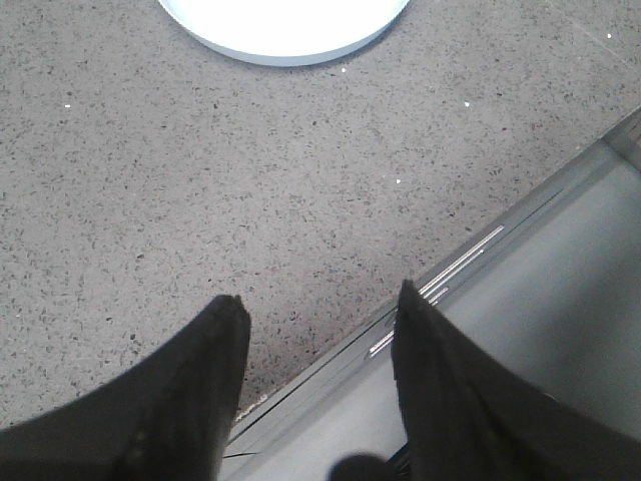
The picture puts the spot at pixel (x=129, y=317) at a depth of 24.8 centimetres.
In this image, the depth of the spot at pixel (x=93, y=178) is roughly 28.1 centimetres.
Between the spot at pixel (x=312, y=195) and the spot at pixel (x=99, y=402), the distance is 21.2 centimetres.
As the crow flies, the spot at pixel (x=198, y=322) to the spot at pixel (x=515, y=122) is 25.9 centimetres.
